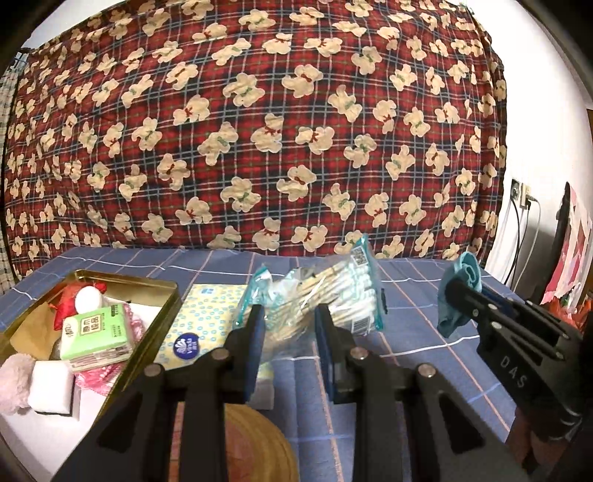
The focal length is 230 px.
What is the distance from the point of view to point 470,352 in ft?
0.667

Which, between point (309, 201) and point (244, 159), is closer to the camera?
point (244, 159)

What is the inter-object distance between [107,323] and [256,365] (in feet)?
0.444

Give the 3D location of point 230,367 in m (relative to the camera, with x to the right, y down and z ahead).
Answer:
(-0.022, 0.042, 0.074)

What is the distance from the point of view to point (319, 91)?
342mm

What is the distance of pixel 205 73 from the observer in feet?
1.000

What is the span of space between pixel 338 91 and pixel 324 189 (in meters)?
0.204

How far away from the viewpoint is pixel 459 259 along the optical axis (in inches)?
5.30

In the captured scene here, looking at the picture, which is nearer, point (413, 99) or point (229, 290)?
point (229, 290)

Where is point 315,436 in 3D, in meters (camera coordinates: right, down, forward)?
(0.019, 0.140, 0.131)

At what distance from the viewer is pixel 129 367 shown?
120 millimetres

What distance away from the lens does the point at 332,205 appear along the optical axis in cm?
45.4

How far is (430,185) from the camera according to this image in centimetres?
43.8

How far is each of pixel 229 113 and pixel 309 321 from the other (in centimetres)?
38.3

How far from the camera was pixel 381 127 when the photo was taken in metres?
0.383

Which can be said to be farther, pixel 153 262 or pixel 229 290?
pixel 153 262

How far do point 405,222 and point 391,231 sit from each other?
0.137 feet

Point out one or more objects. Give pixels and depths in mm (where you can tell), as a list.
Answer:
- yellow dotted tissue pack [200, 326]: 172 mm
- round wooden lid [256, 445]: 86 mm
- white sponge [50, 388]
- gold tin [163, 323]: 187 mm
- green tissue pack [96, 334]
